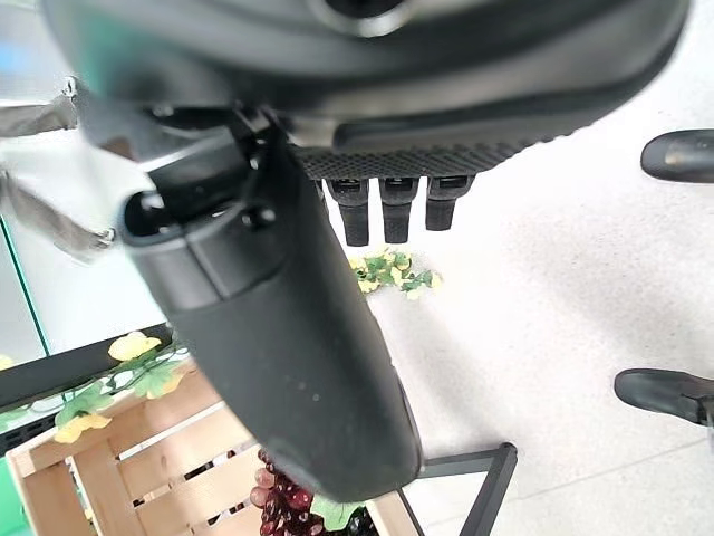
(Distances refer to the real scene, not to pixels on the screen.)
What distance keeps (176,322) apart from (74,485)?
0.551 m

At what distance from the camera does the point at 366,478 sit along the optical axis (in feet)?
0.285

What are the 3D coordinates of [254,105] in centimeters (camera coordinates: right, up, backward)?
(-1.5, 2.6, -5.0)

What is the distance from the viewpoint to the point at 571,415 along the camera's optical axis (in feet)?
2.016

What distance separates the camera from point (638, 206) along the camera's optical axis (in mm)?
502

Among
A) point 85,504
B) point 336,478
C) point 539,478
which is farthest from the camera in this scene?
point 539,478

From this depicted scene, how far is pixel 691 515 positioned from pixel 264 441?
83.5 cm

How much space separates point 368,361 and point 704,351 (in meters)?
0.678

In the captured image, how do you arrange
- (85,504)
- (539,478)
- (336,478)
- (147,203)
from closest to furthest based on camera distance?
(147,203)
(336,478)
(85,504)
(539,478)

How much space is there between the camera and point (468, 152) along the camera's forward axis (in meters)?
0.074

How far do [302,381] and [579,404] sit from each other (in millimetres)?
707

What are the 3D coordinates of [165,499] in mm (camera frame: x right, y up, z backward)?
(-281, -326, -492)

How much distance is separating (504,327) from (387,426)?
24.77 inches

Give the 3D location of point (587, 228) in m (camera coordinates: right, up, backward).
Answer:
(0.374, 0.081, -0.541)

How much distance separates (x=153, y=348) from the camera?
365 mm

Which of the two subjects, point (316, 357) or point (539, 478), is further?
point (539, 478)

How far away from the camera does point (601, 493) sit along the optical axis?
0.612 metres

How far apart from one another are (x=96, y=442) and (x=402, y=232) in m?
0.545

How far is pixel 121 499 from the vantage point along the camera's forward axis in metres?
0.462

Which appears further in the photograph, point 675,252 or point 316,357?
point 675,252

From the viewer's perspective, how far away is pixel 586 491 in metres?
0.627

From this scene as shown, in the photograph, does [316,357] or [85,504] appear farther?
[85,504]

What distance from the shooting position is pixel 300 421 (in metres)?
0.074
